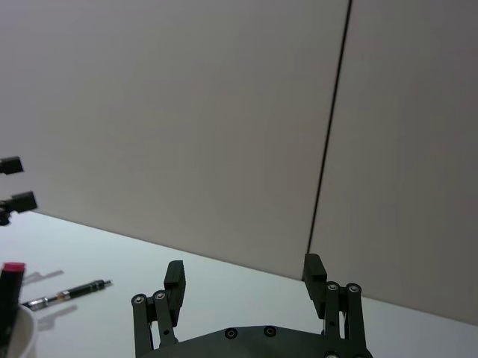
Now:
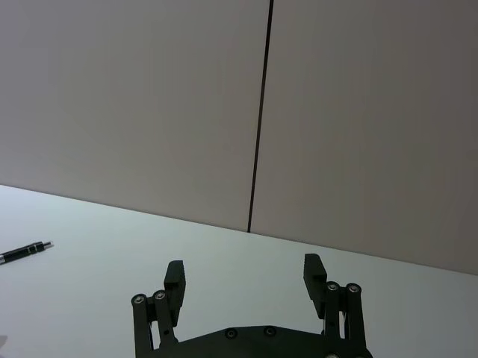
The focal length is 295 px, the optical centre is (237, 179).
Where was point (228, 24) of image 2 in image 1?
[297, 79]
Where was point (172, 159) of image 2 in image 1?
[231, 203]
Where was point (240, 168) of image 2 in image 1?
[299, 215]
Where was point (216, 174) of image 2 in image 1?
[274, 220]
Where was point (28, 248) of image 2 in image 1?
[91, 286]
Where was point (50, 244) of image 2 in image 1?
[110, 282]
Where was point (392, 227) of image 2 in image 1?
[467, 286]
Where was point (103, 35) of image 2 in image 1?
[176, 88]
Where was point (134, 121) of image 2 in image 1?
[196, 166]
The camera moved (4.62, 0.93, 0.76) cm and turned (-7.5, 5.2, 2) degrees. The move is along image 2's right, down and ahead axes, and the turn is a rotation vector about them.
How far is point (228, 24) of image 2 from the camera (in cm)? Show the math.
Same point in image 1: (297, 79)
Lens distortion: small
With the camera's turn undone = (297, 79) rotated by (7.5, -5.2, -2) degrees = (268, 34)
Disparity in x = 268 − 228 = 40 px
Pixels from centre = 268 − 237 = 31 px
Depth = (focal length × move right − pixels from centre × move ahead) / disparity = (295 × 4.62 − 31 × 0.76) / 40 = (1362.9 − 23.56) / 40 = 1339.34 / 40 = 33.5 cm
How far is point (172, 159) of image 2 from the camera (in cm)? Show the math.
Same point in image 1: (231, 203)
Lens distortion: small
With the camera's turn undone = (231, 203) rotated by (7.5, -5.2, -2) degrees = (204, 165)
Disparity in x = 204 − 172 = 32 px
Pixels from centre = 204 − 237 = -33 px
Depth = (focal length × move right − pixels from centre × move ahead) / disparity = (295 × 4.62 − (-33) × 0.76) / 32 = (1362.9 − (-25.08)) / 32 = 1387.98 / 32 = 43.4 cm
